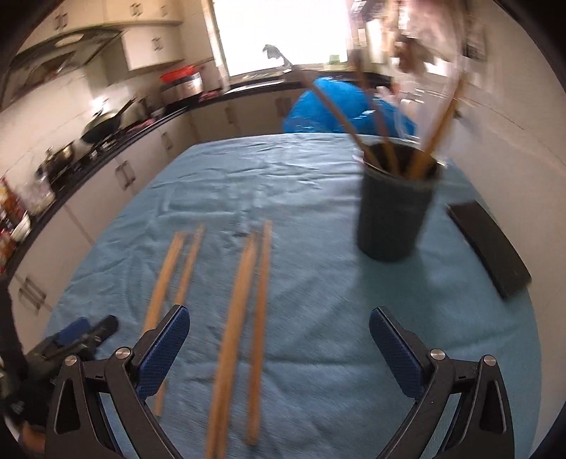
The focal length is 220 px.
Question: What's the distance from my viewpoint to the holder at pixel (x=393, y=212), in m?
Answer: It's 0.161 m away.

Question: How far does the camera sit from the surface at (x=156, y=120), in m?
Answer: Its depth is about 1.088 m.

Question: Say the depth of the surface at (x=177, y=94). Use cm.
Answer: The surface at (x=177, y=94) sits about 117.5 cm away.

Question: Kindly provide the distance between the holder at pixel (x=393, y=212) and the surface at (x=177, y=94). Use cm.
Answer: Estimated: 169.7 cm.

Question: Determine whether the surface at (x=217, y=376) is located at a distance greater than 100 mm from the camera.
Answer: yep

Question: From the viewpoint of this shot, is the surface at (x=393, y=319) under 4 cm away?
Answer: nope

